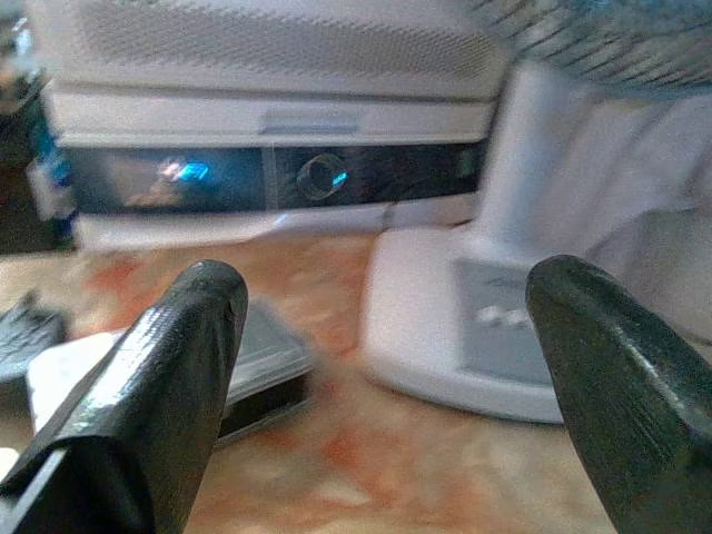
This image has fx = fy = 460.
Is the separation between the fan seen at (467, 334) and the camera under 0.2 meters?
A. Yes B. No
B
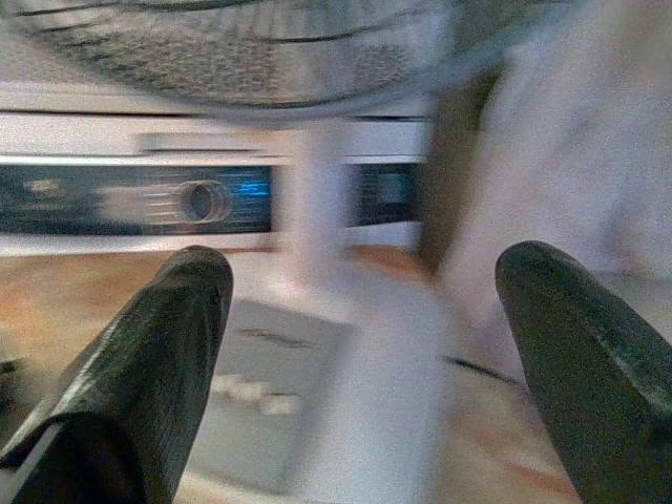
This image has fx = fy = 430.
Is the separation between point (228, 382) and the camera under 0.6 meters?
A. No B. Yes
B
